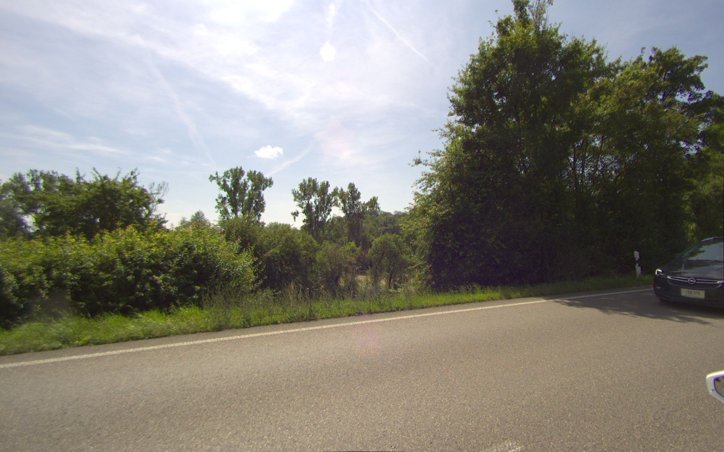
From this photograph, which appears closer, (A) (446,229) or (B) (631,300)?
(B) (631,300)

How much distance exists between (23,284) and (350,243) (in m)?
27.8

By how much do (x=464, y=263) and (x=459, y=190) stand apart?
8.88 ft

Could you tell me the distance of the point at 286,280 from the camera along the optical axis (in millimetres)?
27633

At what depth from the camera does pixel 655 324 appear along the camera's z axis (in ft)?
20.1

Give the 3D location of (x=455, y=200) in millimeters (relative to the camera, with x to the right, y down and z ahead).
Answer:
(2826, -852, 11526)

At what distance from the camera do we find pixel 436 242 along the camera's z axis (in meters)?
11.2

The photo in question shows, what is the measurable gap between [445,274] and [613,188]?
10026 mm

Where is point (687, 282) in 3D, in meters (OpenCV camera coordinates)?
(7.23, 1.17, 8.33)

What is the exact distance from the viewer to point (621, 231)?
1537cm

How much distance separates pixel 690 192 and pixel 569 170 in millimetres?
12282

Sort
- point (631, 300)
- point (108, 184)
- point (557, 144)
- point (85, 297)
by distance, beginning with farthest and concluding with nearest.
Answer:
point (108, 184)
point (557, 144)
point (631, 300)
point (85, 297)

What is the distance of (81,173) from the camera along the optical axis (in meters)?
23.6

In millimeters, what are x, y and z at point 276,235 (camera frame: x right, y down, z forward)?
(-7087, 502, 29761)

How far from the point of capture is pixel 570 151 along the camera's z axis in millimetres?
15746

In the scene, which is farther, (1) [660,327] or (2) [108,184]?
(2) [108,184]

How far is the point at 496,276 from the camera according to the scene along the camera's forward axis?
11.5 meters

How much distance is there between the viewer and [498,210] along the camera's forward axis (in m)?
12.1

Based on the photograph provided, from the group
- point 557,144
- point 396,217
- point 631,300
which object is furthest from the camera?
point 557,144

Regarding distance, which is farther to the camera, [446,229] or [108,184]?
[108,184]

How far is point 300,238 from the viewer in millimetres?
30885

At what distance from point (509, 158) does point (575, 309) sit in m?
6.53

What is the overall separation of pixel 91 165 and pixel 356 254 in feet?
63.8
